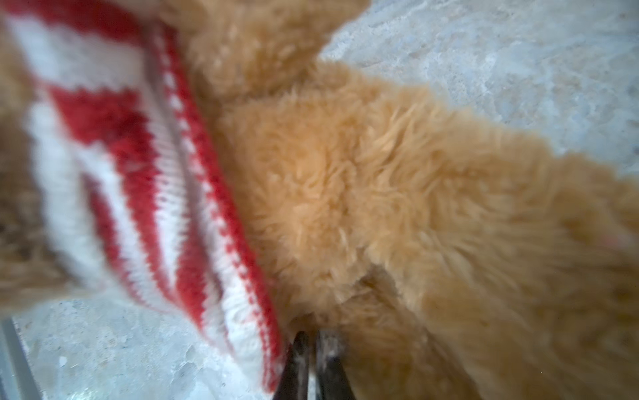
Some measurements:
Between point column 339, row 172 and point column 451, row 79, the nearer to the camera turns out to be point column 339, row 172.
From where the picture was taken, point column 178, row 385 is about 149 mm away.
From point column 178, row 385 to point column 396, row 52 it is 290 mm.
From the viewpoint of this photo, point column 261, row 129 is 64 mm away.
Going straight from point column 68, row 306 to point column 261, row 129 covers 251 mm.
